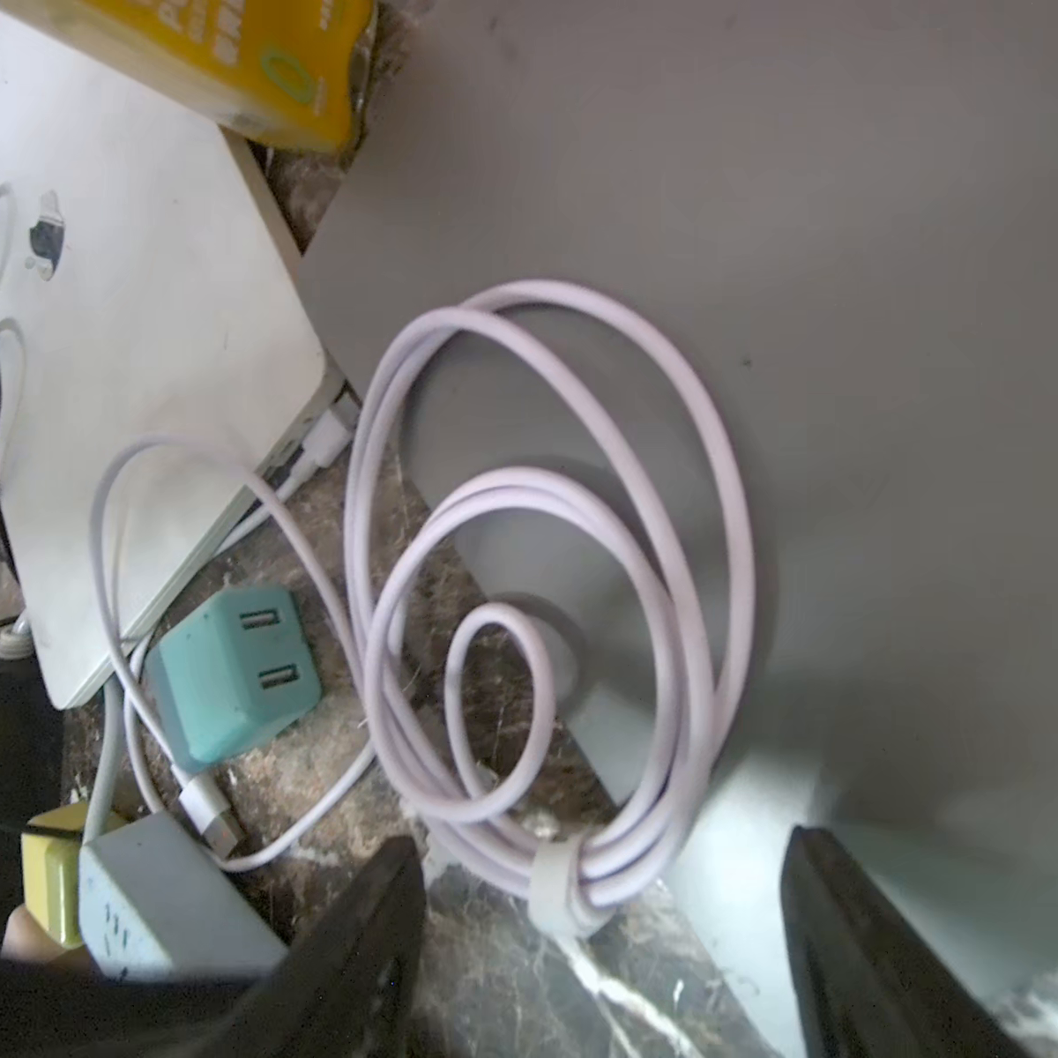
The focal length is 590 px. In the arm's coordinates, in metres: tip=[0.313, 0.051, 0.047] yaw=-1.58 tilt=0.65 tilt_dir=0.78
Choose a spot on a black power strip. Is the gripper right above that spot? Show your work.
Black power strip: pixel (1, 725)
Where the gripper would land: (650, 820)
Error right in the picture ≈ -0.328 m
Error up in the picture ≈ -0.039 m, after correcting for the viewing angle (in raw pixels, the point is above the landing spot)
Picture right, in the arm's axes = (cos(yaw), sin(yaw)) = (cos(-1.58), sin(-1.58)) = (-0.009, -1.000)
Picture up, in the arm's axes = (-sin(yaw), cos(yaw)) = (1.000, -0.009)
Move = error right · picture right + error up · picture up = -0.328 · (-0.009, -1.000) + (-0.039) · (1.000, -0.009) = (-0.036, 0.328) m
New position = tip + move = (0.313, 0.051) + (-0.036, 0.328) = (0.277, 0.379) m
Distance to move = √((-0.036)² + 0.328²) = 0.330 m
Lined up (within 0.02 m)? 0.330 ≥ 0.02, so no
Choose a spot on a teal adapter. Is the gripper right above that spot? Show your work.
Teal adapter: pixel (230, 670)
Where the gripper would land: (650, 820)
Error right in the picture ≈ -0.134 m
Error up in the picture ≈ 0.009 m
Picture right, in the arm's axes = (cos(yaw), sin(yaw)) = (cos(-1.58), sin(-1.58)) = (-0.009, -1.000)
Picture up, in the arm's axes = (-sin(yaw), cos(yaw)) = (1.000, -0.009)
Move = error right · picture right + error up · picture up = -0.134 · (-0.009, -1.000) + 0.009 · (1.000, -0.009) = (0.010, 0.134) m
New position = tip + move = (0.313, 0.051) + (0.010, 0.134) = (0.323, 0.185) m
Distance to move = √(0.010² + 0.134²) = 0.134 m
Lined up (within 0.02 m)? 0.134 ≥ 0.02, so no
